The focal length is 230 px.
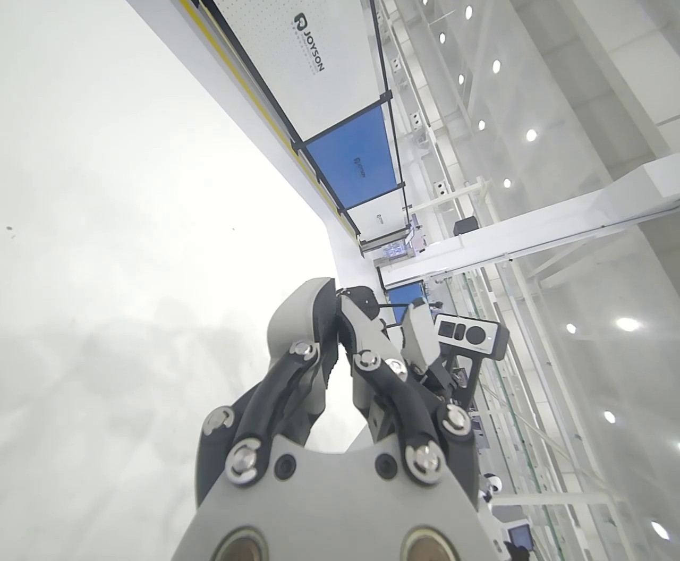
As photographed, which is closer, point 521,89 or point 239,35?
point 239,35

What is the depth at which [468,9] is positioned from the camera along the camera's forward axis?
136.28 inches

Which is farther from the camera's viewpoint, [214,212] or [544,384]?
[544,384]

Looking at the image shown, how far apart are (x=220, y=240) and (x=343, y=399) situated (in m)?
0.402

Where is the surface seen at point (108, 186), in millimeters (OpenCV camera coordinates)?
(-174, -75, 186)

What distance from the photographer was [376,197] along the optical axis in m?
2.512

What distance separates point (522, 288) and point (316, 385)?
4.757 metres

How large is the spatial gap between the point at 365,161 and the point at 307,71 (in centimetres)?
79.6

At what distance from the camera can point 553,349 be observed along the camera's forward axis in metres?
3.639

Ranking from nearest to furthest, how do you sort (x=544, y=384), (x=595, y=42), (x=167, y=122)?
1. (x=167, y=122)
2. (x=595, y=42)
3. (x=544, y=384)

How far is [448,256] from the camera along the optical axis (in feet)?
9.937

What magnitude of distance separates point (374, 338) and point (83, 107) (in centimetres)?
27.4

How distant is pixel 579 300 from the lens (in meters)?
3.068

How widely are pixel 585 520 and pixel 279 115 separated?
6.296 meters

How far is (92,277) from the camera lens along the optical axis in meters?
0.164

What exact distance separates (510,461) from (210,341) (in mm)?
5906

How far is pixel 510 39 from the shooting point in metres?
2.977

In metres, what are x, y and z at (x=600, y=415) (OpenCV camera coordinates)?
(3.570, 1.760, 3.115)

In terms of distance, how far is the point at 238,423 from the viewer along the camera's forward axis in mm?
72

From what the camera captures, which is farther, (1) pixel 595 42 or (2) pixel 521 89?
(2) pixel 521 89

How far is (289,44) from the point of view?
1.279 meters

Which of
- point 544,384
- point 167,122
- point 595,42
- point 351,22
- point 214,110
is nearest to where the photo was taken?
point 167,122

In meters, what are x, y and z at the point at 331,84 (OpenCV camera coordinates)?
(0.010, -1.216, 1.461)
